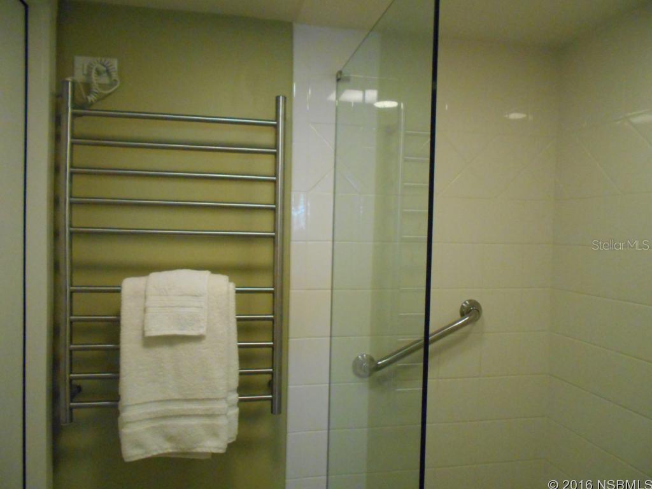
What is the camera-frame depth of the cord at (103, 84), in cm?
138.4
